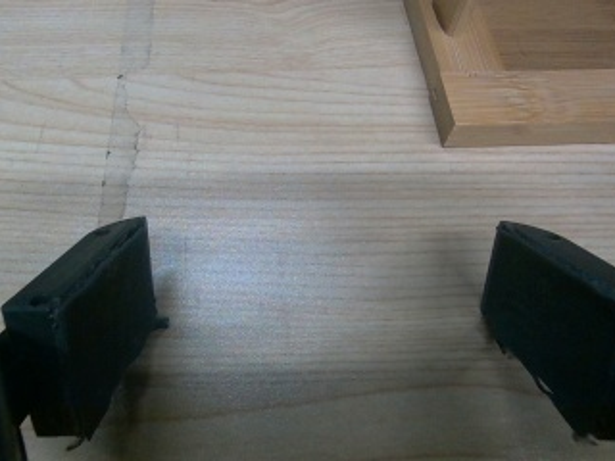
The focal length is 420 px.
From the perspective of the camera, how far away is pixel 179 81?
5.18 inches

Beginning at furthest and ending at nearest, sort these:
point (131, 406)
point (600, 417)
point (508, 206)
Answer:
1. point (508, 206)
2. point (131, 406)
3. point (600, 417)

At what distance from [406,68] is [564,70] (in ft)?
0.160

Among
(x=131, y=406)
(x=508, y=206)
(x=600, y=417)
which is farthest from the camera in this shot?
(x=508, y=206)

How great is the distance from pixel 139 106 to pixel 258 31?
50mm

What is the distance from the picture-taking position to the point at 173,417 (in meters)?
0.088

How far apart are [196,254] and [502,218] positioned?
8.2 cm

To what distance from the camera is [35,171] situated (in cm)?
11.3

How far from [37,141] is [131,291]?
74 millimetres

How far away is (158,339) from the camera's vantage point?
9.5 cm

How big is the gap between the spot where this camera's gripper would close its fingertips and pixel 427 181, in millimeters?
38

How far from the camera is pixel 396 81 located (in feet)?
0.447

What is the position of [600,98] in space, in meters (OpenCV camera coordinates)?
(0.085, -0.038, 0.126)

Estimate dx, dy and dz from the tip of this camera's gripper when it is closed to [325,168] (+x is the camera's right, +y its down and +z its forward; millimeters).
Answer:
(3, -25, 6)

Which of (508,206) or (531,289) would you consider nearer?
(531,289)

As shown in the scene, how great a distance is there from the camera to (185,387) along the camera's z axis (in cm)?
9.1

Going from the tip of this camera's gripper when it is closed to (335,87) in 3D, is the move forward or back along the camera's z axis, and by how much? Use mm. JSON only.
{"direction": "forward", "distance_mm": 20}

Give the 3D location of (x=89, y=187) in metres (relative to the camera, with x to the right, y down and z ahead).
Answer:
(-0.061, -0.012, 0.112)

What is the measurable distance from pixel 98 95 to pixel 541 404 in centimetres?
14.6

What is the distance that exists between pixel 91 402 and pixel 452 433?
0.073 m

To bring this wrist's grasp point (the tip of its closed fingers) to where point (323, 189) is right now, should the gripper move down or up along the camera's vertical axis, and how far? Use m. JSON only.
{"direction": "up", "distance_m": 0.019}

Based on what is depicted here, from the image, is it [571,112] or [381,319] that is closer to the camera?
[381,319]

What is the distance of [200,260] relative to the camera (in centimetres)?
10.5

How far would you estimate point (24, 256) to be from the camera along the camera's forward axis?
10.2cm

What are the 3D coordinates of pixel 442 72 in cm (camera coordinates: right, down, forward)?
(4.0, -4.7, 12.7)

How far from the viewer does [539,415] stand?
94mm

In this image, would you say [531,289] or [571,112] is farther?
[571,112]
